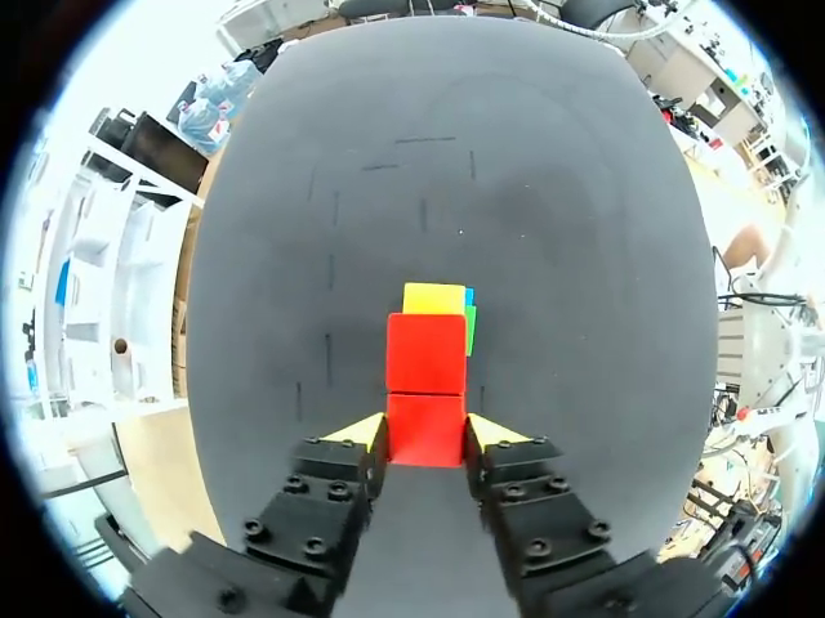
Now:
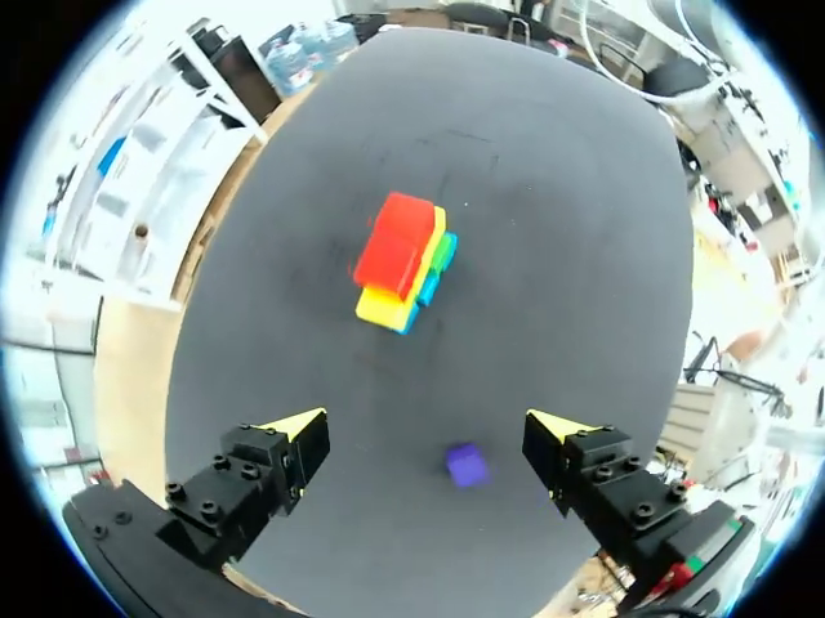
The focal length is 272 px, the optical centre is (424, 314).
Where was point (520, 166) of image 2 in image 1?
[502, 159]
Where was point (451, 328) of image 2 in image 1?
[496, 389]
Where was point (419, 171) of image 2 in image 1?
[387, 206]
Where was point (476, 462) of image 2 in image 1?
hidden
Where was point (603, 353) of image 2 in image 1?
[651, 344]
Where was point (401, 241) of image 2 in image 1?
[438, 380]
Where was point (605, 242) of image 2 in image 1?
[621, 220]
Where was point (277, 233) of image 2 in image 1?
[251, 340]
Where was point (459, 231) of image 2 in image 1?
[465, 269]
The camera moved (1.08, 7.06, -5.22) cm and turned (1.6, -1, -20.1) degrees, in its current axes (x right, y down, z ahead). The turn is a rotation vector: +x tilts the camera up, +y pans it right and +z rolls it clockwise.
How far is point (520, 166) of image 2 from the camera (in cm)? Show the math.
Same point in image 1: (502, 159)
Lens distortion: too large to triangulate
Depth by eye: about 28.2 cm
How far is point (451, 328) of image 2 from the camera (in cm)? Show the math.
Same point in image 1: (496, 389)
Lens distortion: small
Without the rotation = (496, 389) rotated by (-1.6, 1, 20.1) degrees = (470, 419)
Shift in y = 419 - 328 = 91 px
Pixels from centre = 419 - 314 = 105 px
Depth = (focal length * move down - pixels from centre * move ahead) / shift = (272 * 7.06 - 105 * (-5.22)) / 91 = (1920.32 - (-548.1)) / 91 = 2468.42 / 91 = 27.1 cm
